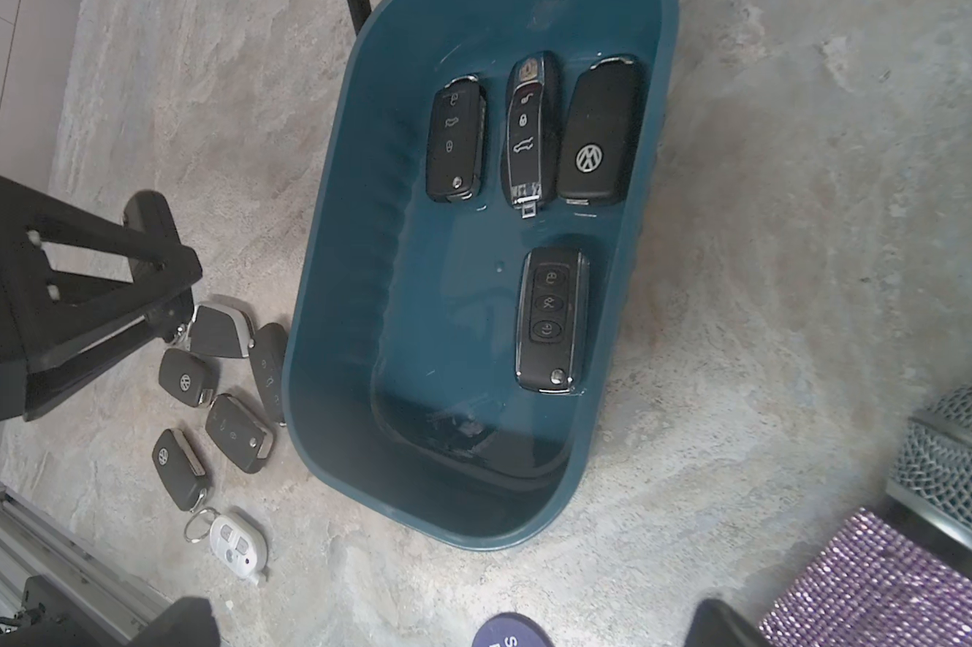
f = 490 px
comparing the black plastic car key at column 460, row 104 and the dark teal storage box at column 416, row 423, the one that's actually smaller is the black plastic car key.
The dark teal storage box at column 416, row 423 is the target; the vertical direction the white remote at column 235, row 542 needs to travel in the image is up.
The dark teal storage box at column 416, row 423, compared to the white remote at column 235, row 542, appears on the right side in the image.
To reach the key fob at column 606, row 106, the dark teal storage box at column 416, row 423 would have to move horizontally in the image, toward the right.
